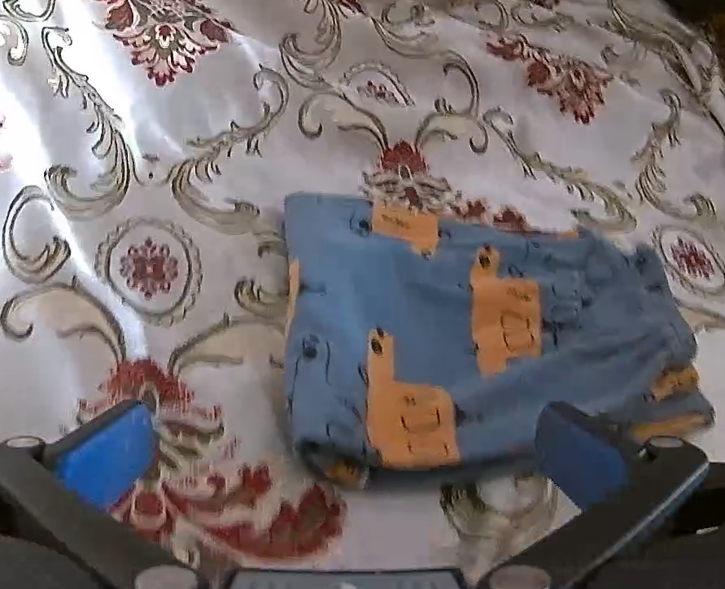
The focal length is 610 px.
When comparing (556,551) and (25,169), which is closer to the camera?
(556,551)

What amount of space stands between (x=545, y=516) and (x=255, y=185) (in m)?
0.303

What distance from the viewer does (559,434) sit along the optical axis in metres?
0.126

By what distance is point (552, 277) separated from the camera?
33.2 cm

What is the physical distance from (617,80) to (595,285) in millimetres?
317

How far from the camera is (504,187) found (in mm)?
484

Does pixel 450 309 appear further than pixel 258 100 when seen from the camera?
No

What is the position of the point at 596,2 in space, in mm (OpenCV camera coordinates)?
(292, -356, 642)

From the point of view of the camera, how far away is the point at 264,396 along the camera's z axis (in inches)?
11.04

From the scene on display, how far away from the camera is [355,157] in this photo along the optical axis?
47.2 cm

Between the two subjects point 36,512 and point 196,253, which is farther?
point 196,253

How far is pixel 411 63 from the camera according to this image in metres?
0.521

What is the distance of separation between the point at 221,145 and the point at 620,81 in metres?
0.389

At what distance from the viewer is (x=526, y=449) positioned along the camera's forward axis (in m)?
0.246

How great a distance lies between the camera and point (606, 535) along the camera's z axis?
69 millimetres

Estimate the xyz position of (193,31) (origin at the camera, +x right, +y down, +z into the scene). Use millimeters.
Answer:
(-139, -215, 449)

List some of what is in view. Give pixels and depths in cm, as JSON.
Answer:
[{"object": "floral bedspread", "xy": [29, 150], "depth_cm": 34.8}]

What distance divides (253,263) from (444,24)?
1.279 ft
